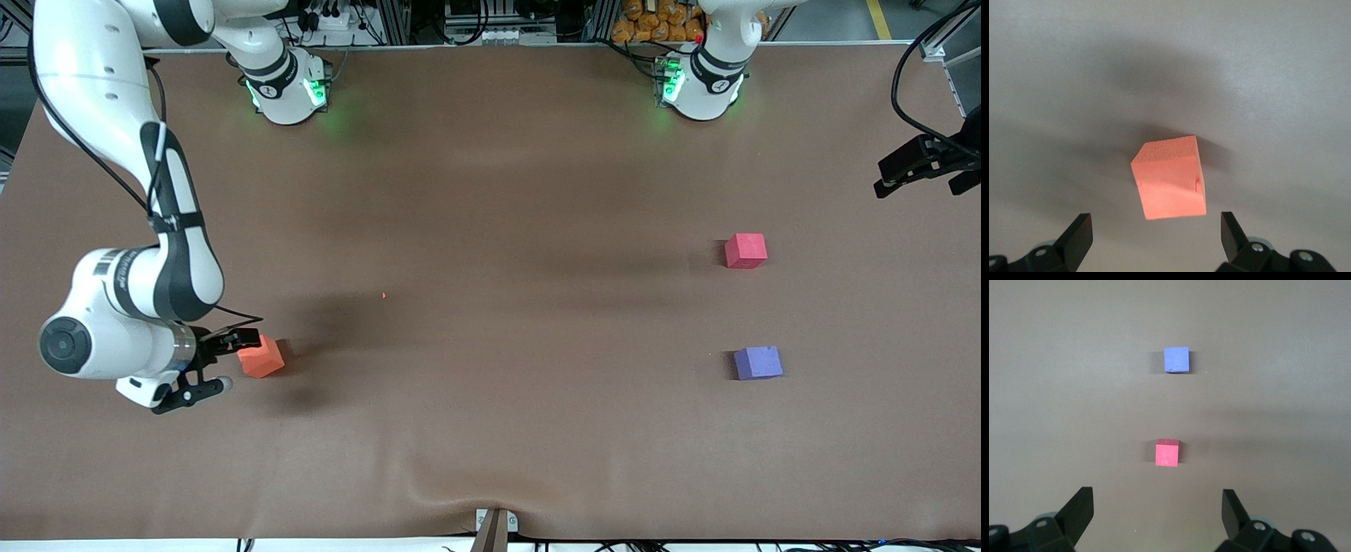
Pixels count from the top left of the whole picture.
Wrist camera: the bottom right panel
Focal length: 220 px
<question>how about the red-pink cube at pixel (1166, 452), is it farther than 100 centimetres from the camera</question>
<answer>no</answer>
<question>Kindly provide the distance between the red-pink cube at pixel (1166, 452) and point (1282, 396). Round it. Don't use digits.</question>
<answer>thirty-six centimetres</answer>
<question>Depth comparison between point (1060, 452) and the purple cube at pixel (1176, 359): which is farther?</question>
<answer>point (1060, 452)</answer>
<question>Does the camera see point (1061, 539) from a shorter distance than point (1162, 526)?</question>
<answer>yes</answer>
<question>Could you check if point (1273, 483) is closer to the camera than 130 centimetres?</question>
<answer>yes</answer>
